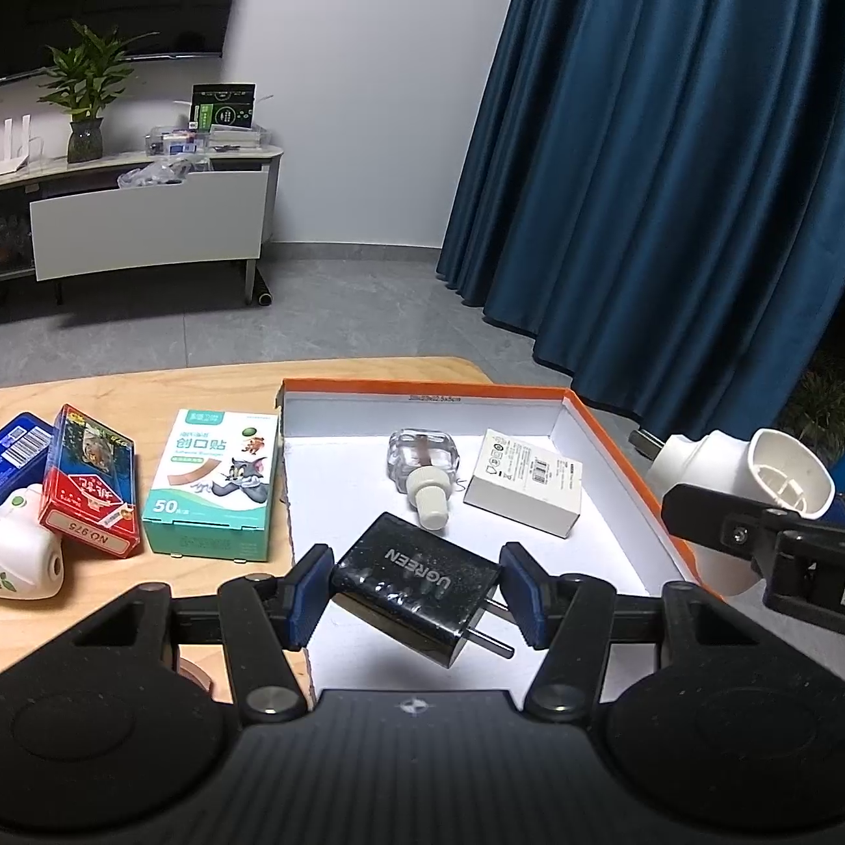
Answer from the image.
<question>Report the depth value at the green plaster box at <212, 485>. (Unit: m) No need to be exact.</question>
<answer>about 0.25 meters</answer>
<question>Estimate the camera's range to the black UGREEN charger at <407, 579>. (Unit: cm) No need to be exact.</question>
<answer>about 13 centimeters</answer>
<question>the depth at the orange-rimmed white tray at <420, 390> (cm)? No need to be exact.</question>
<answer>about 34 centimeters</answer>
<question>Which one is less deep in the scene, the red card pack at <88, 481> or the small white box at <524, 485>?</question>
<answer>the red card pack</answer>
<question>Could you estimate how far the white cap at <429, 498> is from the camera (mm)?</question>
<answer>about 287 millimeters</answer>
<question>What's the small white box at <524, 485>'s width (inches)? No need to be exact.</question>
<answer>about 3 inches</answer>
